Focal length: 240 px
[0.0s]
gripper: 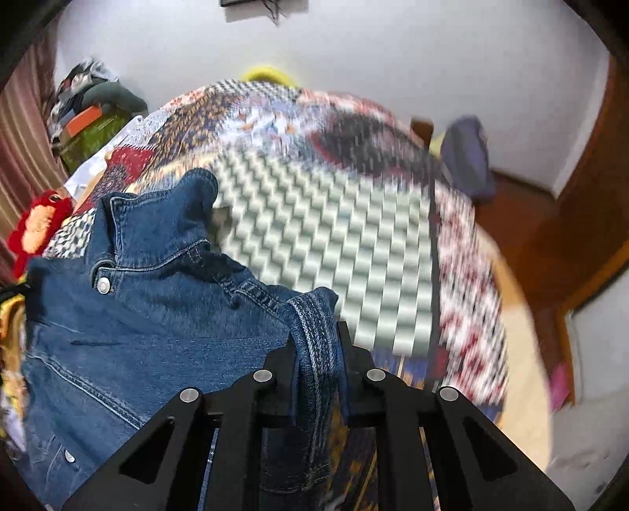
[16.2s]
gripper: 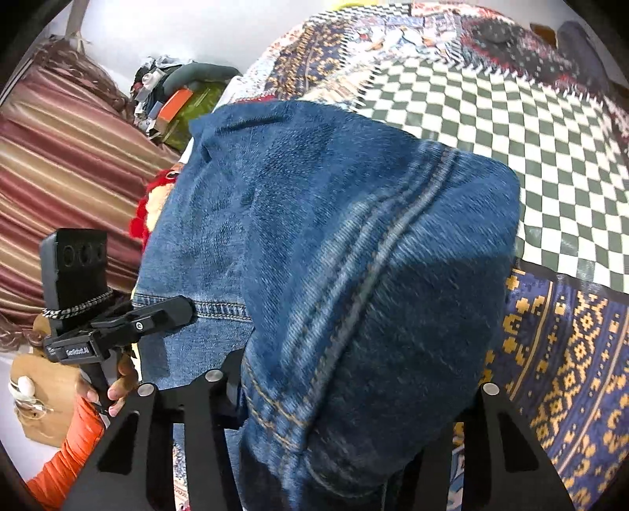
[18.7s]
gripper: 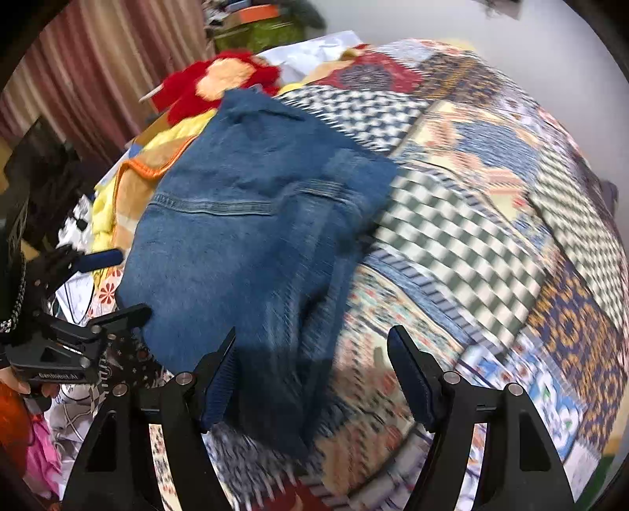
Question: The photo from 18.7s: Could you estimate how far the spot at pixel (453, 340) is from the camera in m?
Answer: 0.14 m

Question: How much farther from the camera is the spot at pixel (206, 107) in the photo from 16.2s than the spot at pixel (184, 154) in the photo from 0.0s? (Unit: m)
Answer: 0.82 m

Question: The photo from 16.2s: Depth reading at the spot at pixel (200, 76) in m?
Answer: 1.03 m

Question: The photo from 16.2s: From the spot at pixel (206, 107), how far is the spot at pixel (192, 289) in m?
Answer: 1.61 m

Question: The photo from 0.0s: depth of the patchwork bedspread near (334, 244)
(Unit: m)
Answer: 0.23 m

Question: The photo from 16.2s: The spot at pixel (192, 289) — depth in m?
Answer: 0.13 m

